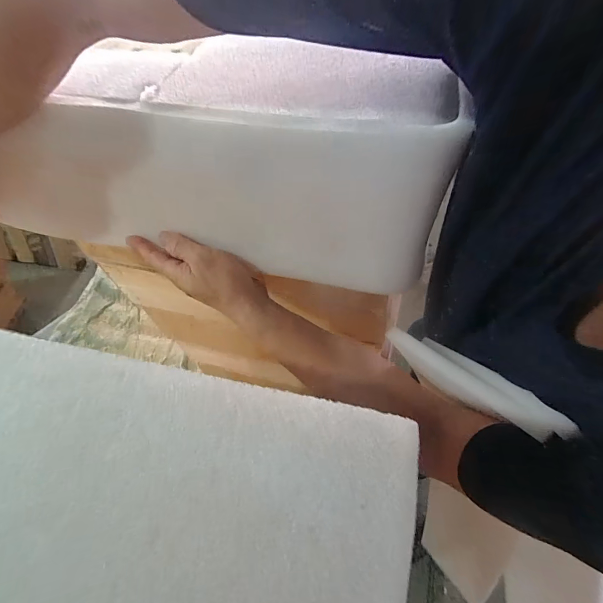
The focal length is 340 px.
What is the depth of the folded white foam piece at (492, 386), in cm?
27.2
